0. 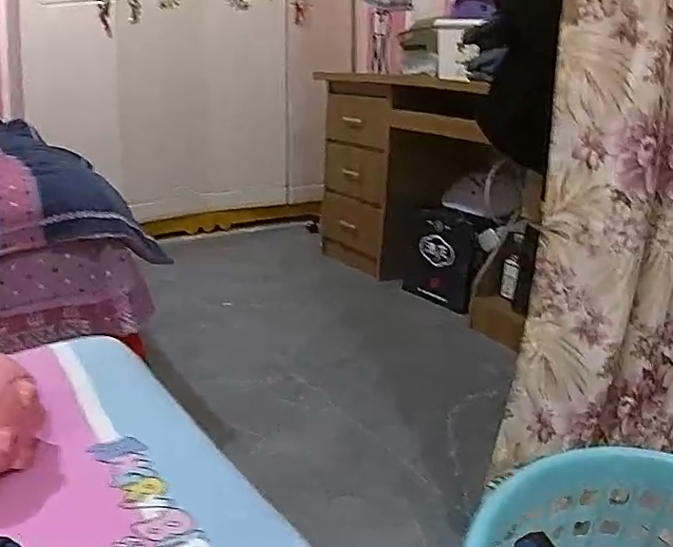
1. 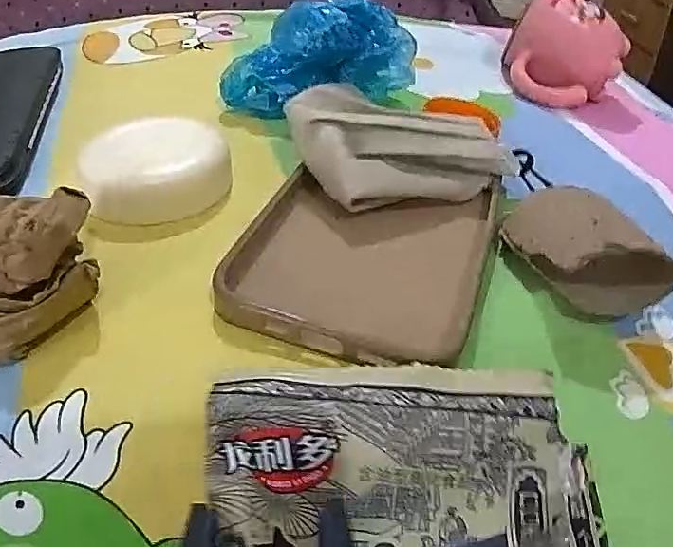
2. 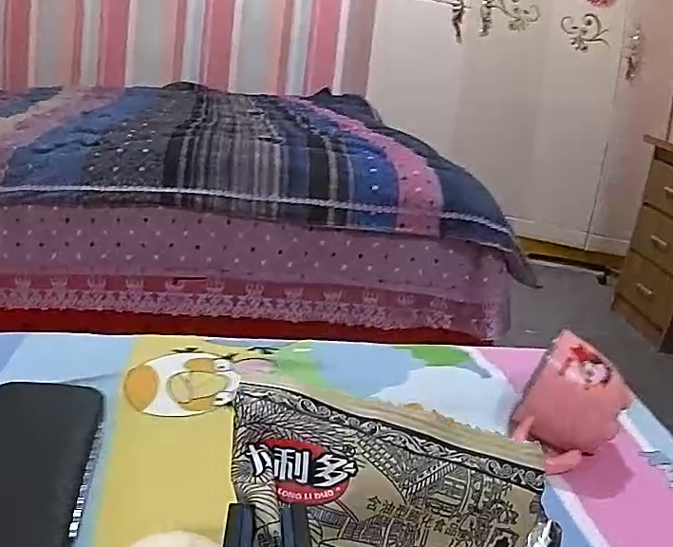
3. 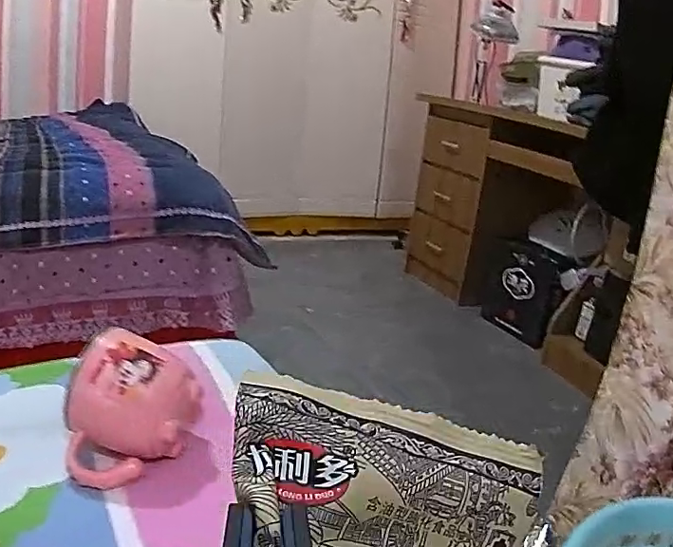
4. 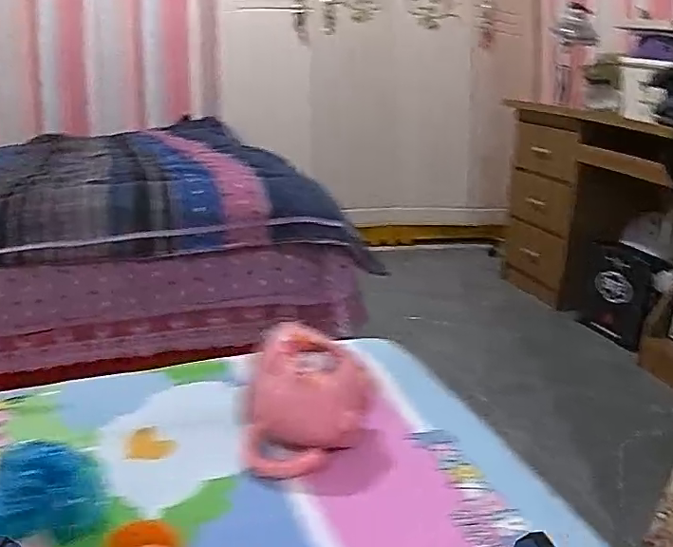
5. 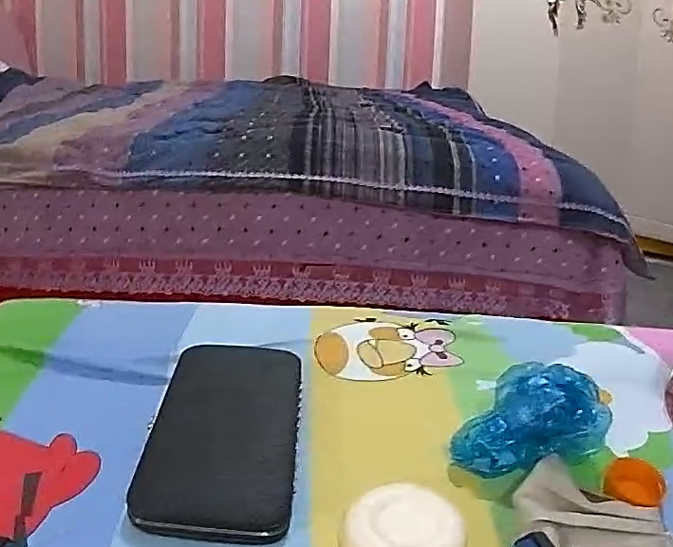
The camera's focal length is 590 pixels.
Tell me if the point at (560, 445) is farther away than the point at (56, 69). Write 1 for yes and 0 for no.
0
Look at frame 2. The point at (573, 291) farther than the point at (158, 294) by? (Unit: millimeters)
1304
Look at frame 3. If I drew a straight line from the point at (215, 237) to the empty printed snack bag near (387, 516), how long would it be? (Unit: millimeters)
1005
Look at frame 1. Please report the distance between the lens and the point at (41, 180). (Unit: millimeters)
219
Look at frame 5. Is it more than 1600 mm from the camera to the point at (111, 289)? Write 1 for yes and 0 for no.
0
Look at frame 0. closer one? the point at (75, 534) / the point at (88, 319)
point at (75, 534)
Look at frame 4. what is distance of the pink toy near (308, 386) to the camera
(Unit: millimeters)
359
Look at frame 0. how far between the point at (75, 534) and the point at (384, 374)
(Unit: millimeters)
1253
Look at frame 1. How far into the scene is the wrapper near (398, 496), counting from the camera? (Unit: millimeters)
110
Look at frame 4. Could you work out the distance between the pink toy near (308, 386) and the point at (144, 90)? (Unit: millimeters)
2778
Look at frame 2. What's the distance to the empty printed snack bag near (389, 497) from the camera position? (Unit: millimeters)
130
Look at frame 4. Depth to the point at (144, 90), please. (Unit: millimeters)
2773
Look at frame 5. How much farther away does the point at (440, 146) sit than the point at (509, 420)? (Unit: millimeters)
833
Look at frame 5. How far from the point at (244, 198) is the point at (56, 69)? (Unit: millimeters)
2388
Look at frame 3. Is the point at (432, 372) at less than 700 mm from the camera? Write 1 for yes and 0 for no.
0
